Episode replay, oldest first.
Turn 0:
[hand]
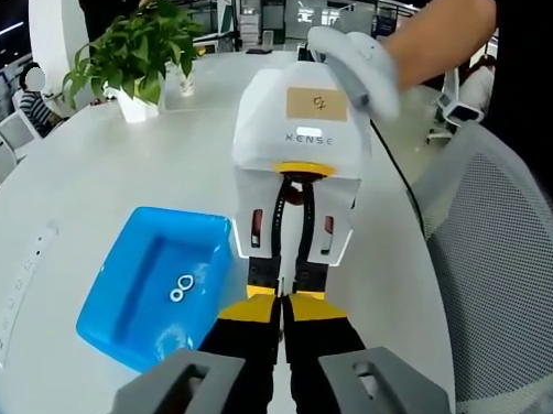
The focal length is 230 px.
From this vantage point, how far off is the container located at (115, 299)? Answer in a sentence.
In camera coordinates, the container located at (115, 299) has a depth of 191 mm.
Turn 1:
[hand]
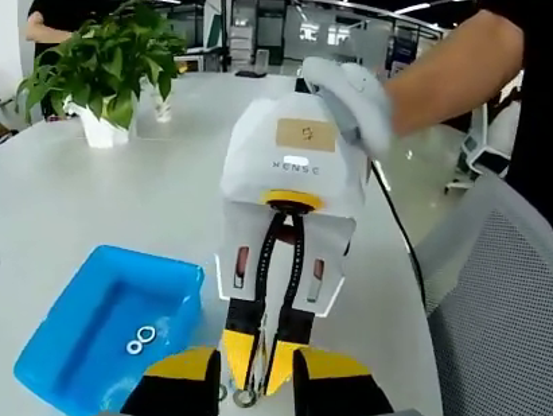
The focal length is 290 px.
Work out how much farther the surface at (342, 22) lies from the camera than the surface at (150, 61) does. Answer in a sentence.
Compared with the surface at (150, 61), the surface at (342, 22) is farther from the lens by 4237 mm.
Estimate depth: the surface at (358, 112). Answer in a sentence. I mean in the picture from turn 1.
The depth of the surface at (358, 112) is 119 mm.
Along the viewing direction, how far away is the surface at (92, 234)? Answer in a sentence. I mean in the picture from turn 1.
By my estimate, the surface at (92, 234) is 336 mm from the camera.
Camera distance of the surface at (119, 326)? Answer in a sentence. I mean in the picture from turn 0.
From the lens, the surface at (119, 326) is about 182 mm away.
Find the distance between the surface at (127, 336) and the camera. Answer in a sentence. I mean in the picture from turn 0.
Relative to the camera, the surface at (127, 336) sits at a depth of 178 mm.
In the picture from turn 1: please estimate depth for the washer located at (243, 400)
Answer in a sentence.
The camera is separated from the washer located at (243, 400) by 188 mm.
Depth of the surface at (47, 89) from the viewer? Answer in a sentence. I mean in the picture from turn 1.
The estimated depth of the surface at (47, 89) from the camera is 396 mm.
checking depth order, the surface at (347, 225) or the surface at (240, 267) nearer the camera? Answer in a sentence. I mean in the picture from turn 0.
Looking at the surface at (347, 225) and the surface at (240, 267), what sits nearer the lens is the surface at (347, 225).
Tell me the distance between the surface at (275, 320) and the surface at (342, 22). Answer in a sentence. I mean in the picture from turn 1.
Going straight from the surface at (275, 320) to the surface at (342, 22) covers 6023 mm.
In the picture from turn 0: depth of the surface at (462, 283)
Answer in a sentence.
In camera coordinates, the surface at (462, 283) has a depth of 213 mm.
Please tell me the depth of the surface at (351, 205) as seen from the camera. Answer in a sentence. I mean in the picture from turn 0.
Measured from the camera, the surface at (351, 205) is 154 mm away.
